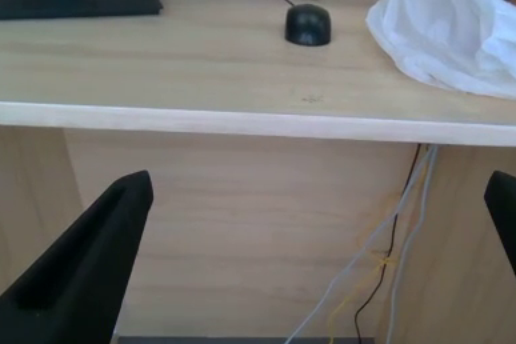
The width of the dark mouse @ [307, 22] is 0.05 m.
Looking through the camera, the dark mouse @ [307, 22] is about 0.45 m away.
